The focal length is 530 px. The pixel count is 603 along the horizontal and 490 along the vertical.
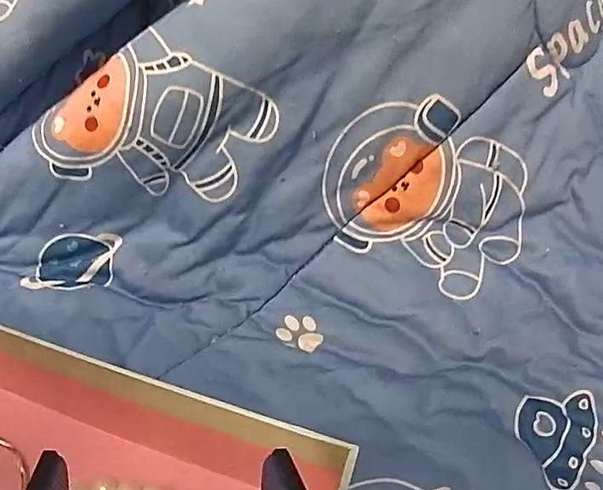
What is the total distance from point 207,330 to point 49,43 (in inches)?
6.54

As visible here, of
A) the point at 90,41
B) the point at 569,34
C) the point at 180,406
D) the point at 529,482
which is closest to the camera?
the point at 180,406

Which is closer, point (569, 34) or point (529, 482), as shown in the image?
point (529, 482)

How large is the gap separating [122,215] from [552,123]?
21.6cm

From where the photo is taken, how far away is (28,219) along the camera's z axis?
0.24 meters

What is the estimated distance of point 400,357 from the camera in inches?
9.29

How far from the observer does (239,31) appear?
0.20 meters

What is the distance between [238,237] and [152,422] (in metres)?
0.10

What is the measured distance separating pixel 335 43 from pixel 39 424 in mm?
200

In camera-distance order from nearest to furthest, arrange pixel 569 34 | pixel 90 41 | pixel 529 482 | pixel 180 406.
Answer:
1. pixel 180 406
2. pixel 529 482
3. pixel 569 34
4. pixel 90 41

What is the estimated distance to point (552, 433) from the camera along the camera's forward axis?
0.21m

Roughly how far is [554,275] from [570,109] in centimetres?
8.2

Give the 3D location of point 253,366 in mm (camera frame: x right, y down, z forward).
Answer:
(-20, 52, 224)

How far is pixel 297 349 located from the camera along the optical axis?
0.23 m

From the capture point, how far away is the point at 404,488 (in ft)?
0.62

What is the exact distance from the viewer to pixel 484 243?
253 millimetres

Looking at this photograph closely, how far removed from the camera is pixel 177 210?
0.24 metres

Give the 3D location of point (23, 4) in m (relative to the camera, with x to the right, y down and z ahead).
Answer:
(-0.128, -0.127, 0.218)

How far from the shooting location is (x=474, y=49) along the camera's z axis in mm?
216

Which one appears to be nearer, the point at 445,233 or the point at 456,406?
the point at 456,406

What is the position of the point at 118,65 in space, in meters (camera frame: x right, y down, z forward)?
(-0.078, -0.084, 0.220)

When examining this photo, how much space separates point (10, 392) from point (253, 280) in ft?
0.41
